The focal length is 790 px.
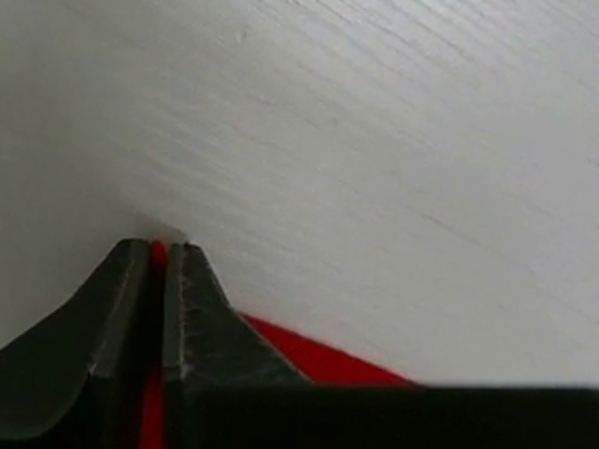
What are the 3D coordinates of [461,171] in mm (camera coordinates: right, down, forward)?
(30, -10, 154)

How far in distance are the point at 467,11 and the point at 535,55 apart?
0.052ft

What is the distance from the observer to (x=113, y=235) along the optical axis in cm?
14.5

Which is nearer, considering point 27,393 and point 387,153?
point 27,393

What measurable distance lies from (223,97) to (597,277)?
0.085 metres

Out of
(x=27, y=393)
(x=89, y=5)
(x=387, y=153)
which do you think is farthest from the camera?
(x=387, y=153)

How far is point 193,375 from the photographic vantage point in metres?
0.084

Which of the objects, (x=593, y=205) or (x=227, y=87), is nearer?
(x=227, y=87)

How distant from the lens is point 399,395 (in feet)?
0.119

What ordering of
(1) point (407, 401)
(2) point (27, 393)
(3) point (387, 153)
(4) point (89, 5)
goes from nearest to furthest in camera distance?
(1) point (407, 401) → (2) point (27, 393) → (4) point (89, 5) → (3) point (387, 153)

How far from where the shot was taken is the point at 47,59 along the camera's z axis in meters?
0.131

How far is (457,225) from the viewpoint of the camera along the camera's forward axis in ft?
0.520

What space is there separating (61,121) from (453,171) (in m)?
0.074

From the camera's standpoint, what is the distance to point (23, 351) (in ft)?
0.293

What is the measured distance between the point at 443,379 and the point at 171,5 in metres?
0.095

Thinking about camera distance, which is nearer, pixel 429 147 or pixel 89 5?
pixel 89 5

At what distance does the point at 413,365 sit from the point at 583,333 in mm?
36

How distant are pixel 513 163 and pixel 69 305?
0.298ft

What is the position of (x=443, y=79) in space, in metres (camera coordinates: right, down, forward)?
(0.026, -0.027, 0.147)

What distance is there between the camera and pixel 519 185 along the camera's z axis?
0.158m

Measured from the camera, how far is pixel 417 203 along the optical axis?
15.5cm

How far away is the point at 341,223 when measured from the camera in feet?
0.503

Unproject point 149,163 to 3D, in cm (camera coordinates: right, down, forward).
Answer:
(-2.7, -1.1, 14.2)
